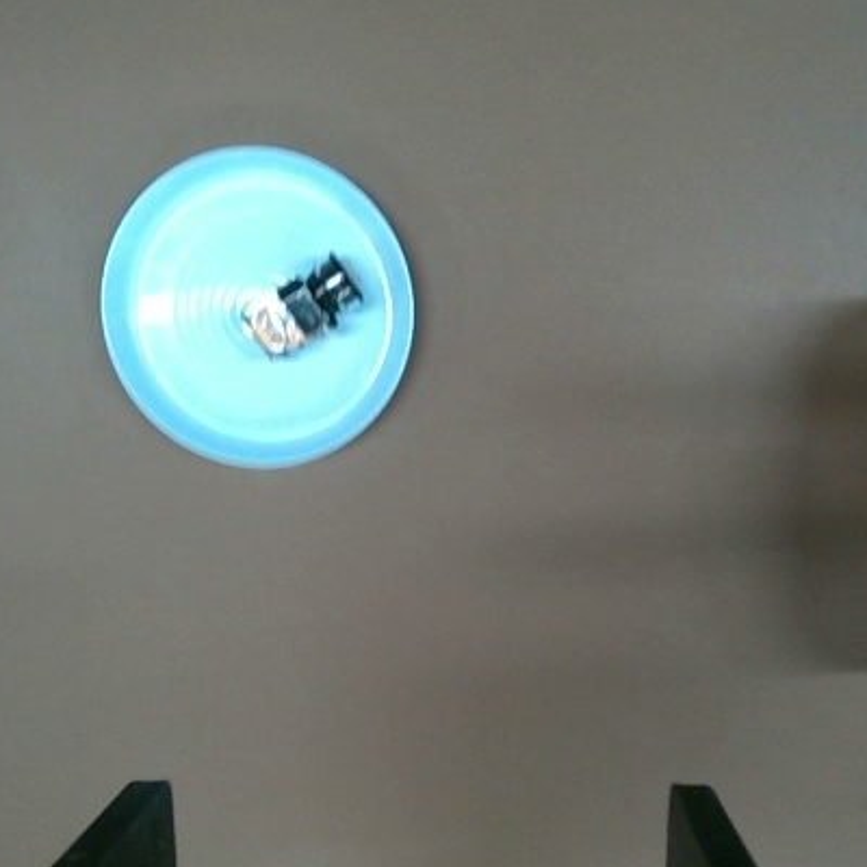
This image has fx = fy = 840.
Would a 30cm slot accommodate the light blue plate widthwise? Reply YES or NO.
YES.
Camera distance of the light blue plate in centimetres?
Depth: 49.9cm.
